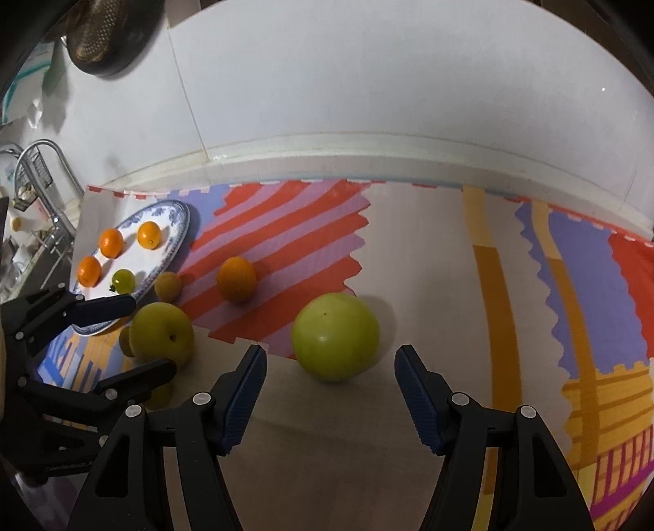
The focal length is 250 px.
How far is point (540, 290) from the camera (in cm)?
15.8
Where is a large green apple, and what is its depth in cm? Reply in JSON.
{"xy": [334, 334], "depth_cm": 11.9}
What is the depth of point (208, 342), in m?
0.166
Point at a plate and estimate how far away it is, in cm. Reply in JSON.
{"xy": [171, 214], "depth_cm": 27.0}
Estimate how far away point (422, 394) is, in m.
0.081
